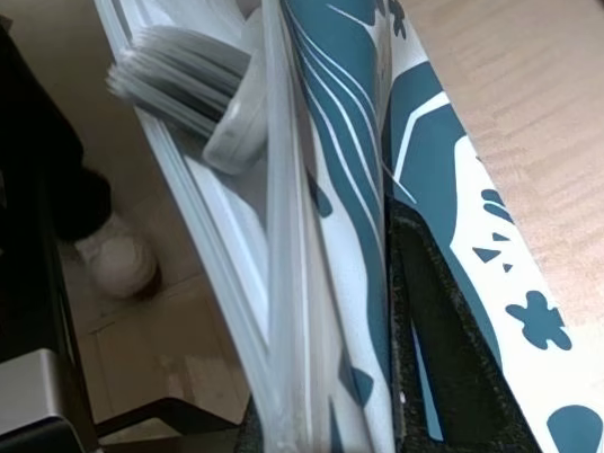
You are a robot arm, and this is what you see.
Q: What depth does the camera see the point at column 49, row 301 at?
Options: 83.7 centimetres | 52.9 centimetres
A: 52.9 centimetres
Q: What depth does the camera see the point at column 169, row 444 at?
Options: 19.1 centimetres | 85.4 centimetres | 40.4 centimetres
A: 85.4 centimetres
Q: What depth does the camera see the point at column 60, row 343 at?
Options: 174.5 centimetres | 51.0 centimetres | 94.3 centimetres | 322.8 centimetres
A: 51.0 centimetres
